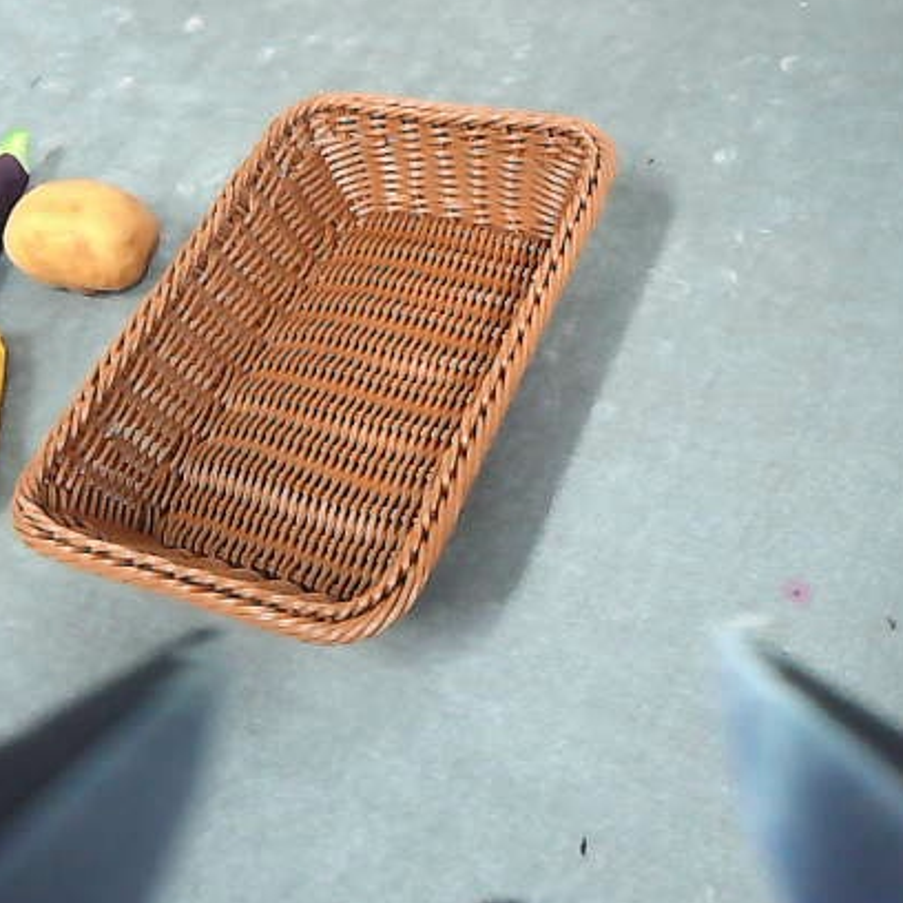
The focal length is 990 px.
- What's the minimum gripper opening that fits around the potato?
- 3.1 inches
- Tell me the distance between the potato @ column 78, row 233 and the basket @ column 264, row 459.
- 6.8 inches
- What's the camera's distance to the potato?
- 21.2 inches
